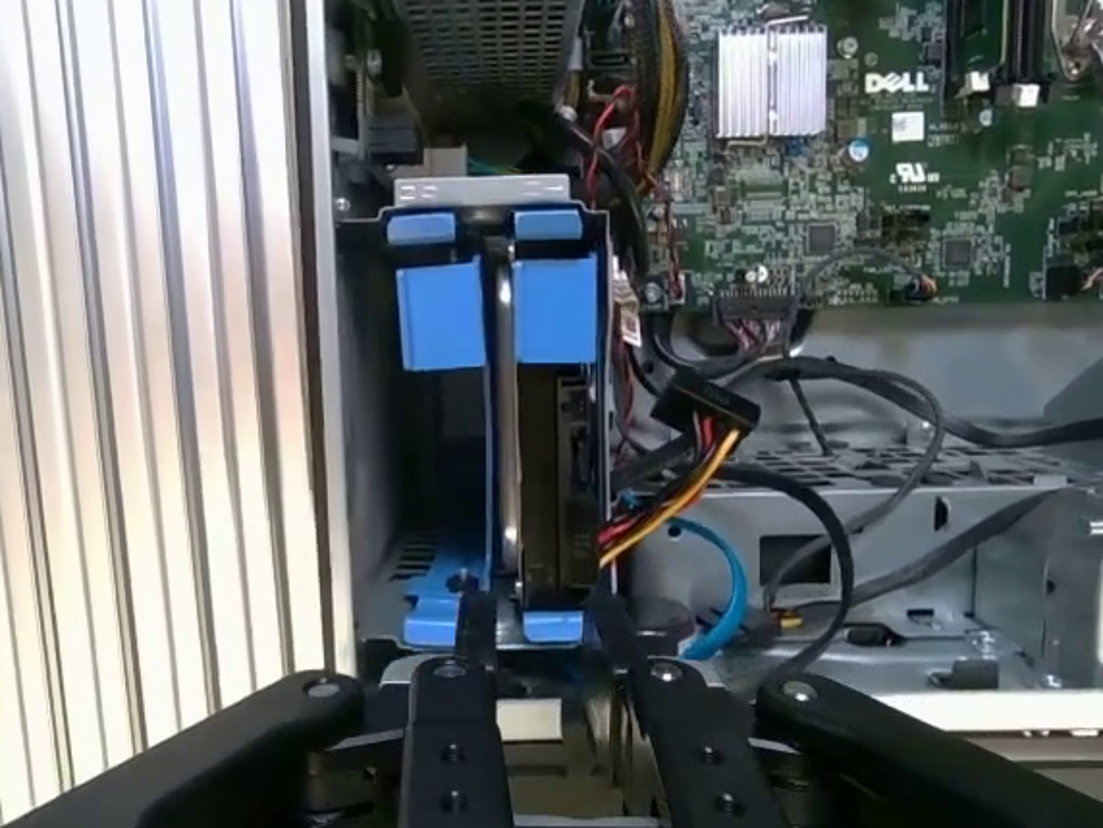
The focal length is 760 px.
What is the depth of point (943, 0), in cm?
31.3
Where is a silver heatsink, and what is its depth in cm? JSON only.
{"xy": [770, 64], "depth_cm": 31.2}
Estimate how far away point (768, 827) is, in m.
0.074
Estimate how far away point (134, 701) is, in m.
0.383
